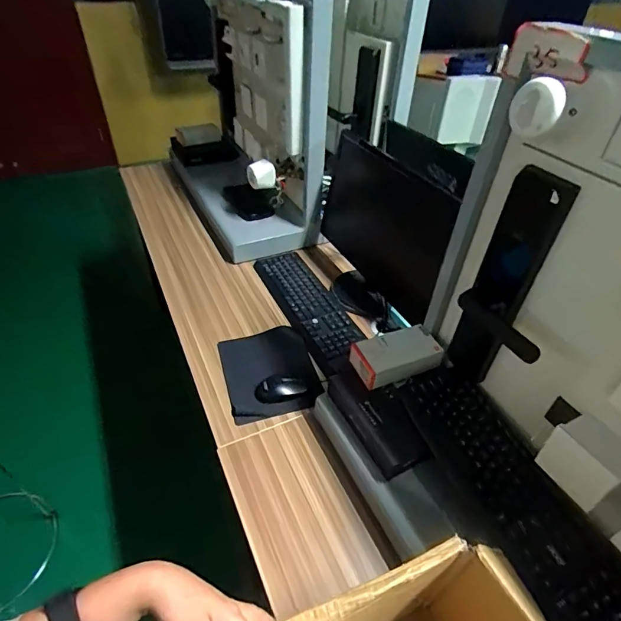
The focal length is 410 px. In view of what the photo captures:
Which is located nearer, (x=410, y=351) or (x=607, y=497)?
(x=607, y=497)

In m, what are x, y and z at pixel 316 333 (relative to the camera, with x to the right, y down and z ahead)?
(0.015, 0.056, 1.011)

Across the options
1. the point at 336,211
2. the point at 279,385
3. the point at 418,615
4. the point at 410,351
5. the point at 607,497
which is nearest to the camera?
the point at 607,497

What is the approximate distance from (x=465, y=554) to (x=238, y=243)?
3.235 feet

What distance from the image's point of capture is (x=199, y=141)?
5.582 ft

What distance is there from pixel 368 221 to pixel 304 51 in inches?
19.89

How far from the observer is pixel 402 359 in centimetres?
75.8

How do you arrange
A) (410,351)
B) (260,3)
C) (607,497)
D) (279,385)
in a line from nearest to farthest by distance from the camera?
(607,497) < (410,351) < (279,385) < (260,3)

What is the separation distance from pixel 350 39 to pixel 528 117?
1.07m

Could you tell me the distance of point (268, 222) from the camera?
130.9 centimetres

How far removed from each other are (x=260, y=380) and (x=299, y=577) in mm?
369

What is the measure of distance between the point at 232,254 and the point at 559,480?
0.98m

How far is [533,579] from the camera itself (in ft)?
1.75

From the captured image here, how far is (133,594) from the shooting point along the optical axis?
1.247ft

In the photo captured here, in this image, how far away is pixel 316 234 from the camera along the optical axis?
4.364 ft

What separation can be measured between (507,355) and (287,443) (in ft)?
1.45

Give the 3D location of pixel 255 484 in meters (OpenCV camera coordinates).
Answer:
(-0.107, 0.335, 0.795)

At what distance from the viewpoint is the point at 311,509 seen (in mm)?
780

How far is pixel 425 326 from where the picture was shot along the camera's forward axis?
0.81m

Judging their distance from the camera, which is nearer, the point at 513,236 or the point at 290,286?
the point at 513,236

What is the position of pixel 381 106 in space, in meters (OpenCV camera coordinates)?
(0.215, -0.616, 1.249)

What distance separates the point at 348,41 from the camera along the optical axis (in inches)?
51.93

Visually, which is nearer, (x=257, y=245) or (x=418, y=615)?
(x=418, y=615)
